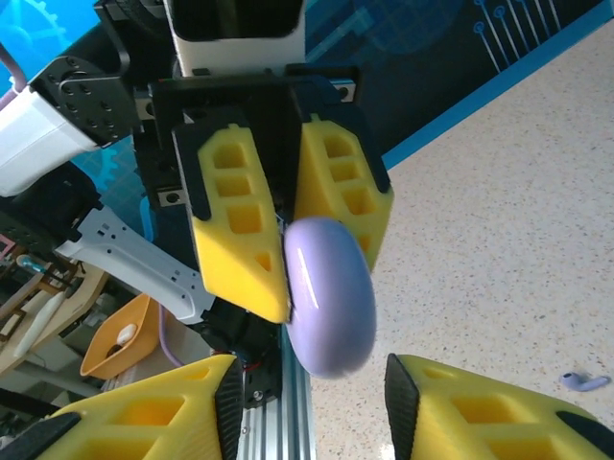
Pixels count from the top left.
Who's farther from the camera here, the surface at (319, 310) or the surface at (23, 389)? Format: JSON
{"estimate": "surface at (23, 389)"}

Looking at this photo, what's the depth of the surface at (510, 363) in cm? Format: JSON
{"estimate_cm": 37.2}

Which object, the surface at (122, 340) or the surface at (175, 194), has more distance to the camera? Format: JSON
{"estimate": "surface at (122, 340)"}

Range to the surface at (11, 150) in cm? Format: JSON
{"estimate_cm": 32.4}

